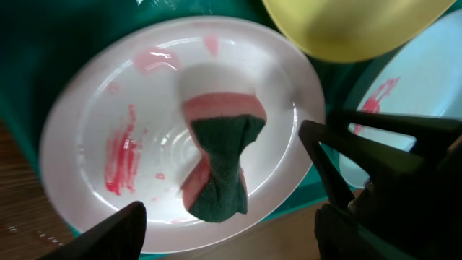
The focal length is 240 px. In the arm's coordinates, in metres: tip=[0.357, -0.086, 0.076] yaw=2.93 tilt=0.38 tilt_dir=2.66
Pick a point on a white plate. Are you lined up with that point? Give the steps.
White plate: at (119, 97)
Where the gripper would land: (196, 140)
Error right in the image ≈ -0.038 m
Error up in the image ≈ 0.024 m
Image right, in the arm's axes = (cos(yaw), sin(yaw)) = (cos(2.93), sin(2.93)) = (-0.978, 0.210)
Image up, in the arm's axes = (-sin(yaw), cos(yaw)) = (-0.210, -0.978)
Move = error right × image right + error up × image up = -0.038 × (-0.978, 0.210) + 0.024 × (-0.210, -0.978) = (0.032, -0.031) m
Goal = tip + move = (0.357, -0.086) + (0.032, -0.031) = (0.389, -0.117) m
Distance to move = √(0.032² + (-0.031)²) = 0.045 m
Lined up (within 0.02 m)? 0.045 ≥ 0.02, so no
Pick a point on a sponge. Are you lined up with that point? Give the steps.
Sponge: at (225, 115)
Where the gripper would land: (196, 140)
Error right in the image ≈ 0.019 m
Error up in the image ≈ 0.013 m
Image right, in the arm's axes = (cos(yaw), sin(yaw)) = (cos(2.93), sin(2.93)) = (-0.978, 0.210)
Image up, in the arm's axes = (-sin(yaw), cos(yaw)) = (-0.210, -0.978)
Move = error right × image right + error up × image up = 0.019 × (-0.978, 0.210) + 0.013 × (-0.210, -0.978) = (-0.021, -0.009) m
Goal = tip + move = (0.357, -0.086) + (-0.021, -0.009) = (0.336, -0.095) m
Distance to move = √((-0.021)² + (-0.009)²) = 0.023 m
Lined up (within 0.02 m)? 0.023 ≥ 0.02, so no
